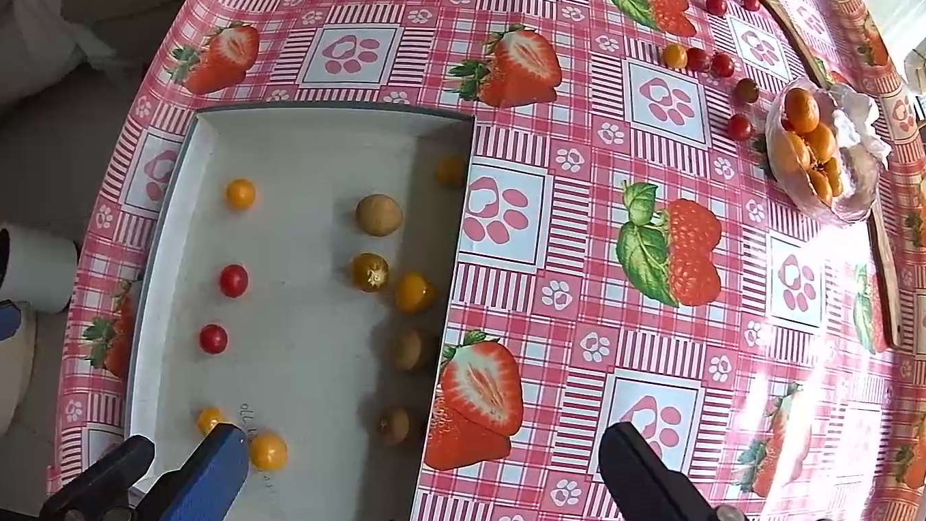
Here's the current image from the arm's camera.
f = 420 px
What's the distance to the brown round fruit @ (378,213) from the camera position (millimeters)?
241 millimeters
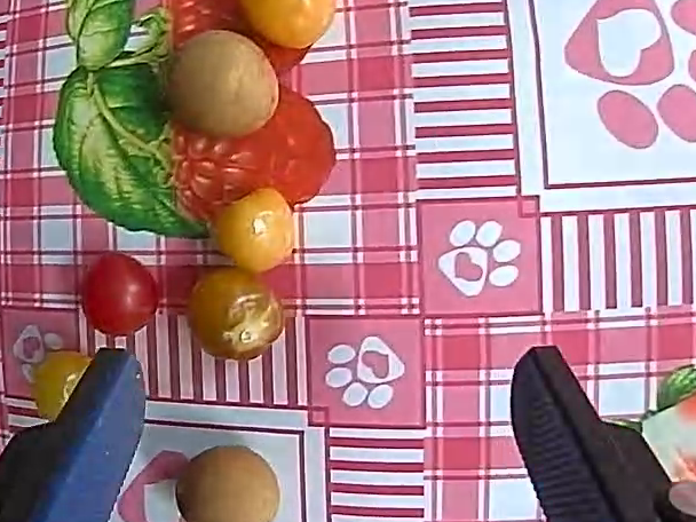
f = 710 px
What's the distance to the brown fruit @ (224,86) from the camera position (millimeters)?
166 millimeters
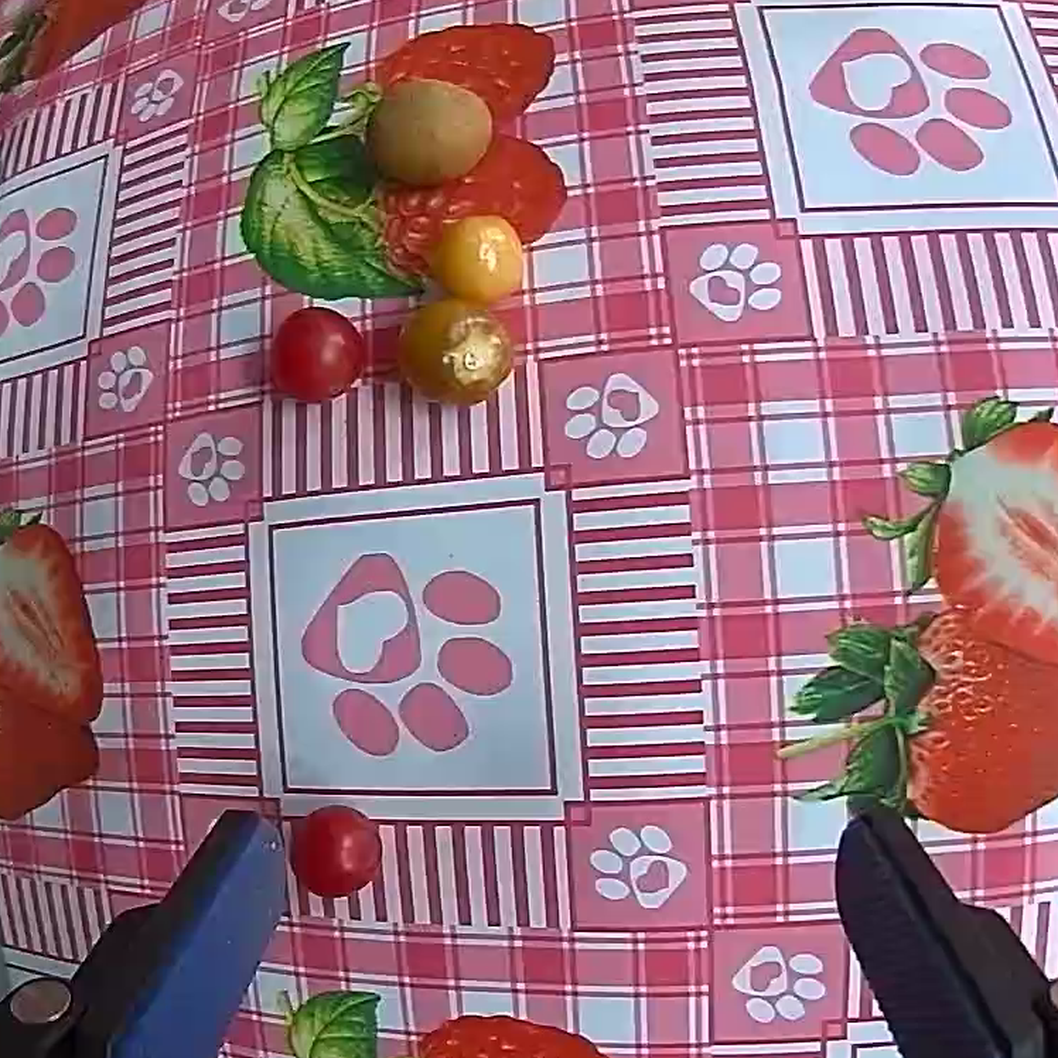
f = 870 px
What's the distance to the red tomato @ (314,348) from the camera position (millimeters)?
178 millimeters
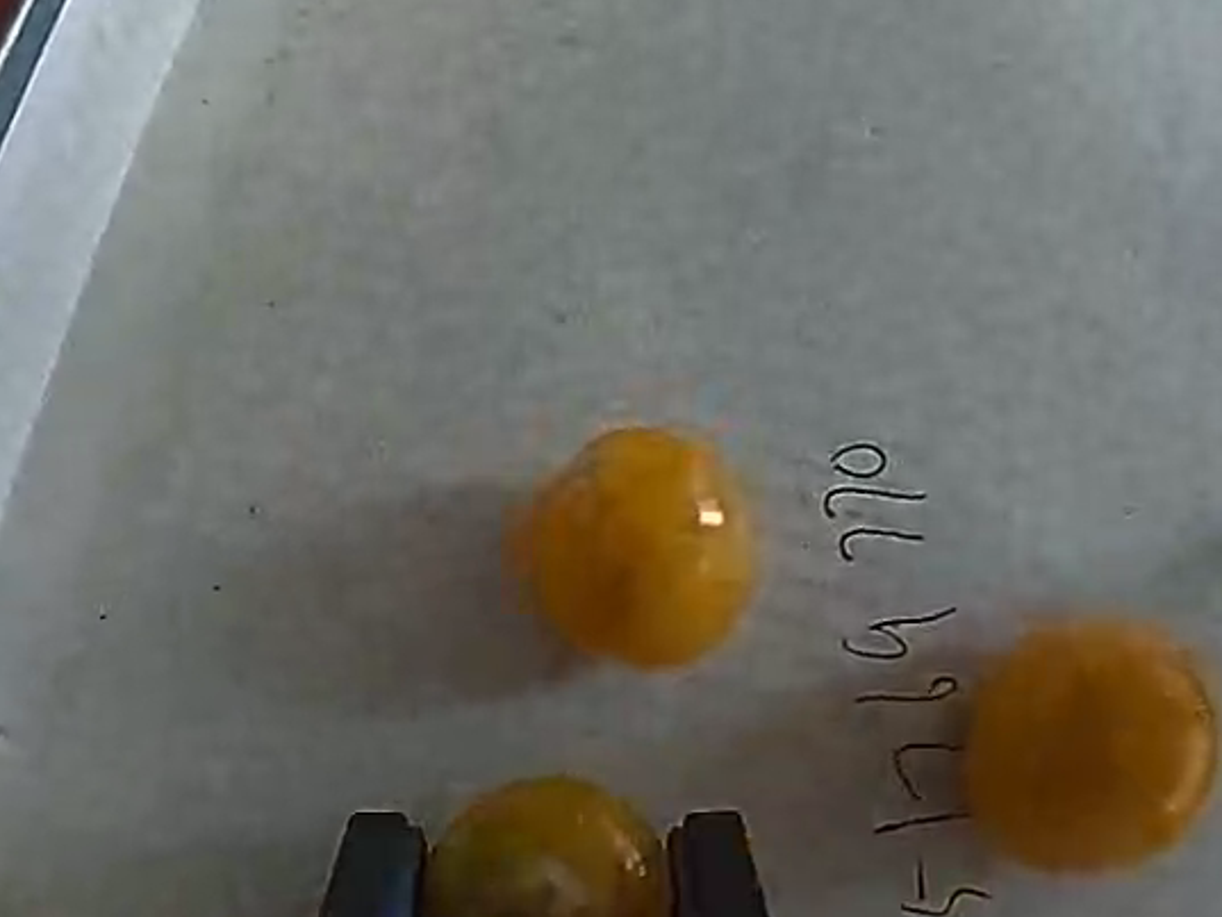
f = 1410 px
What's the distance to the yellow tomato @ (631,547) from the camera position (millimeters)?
118 millimeters
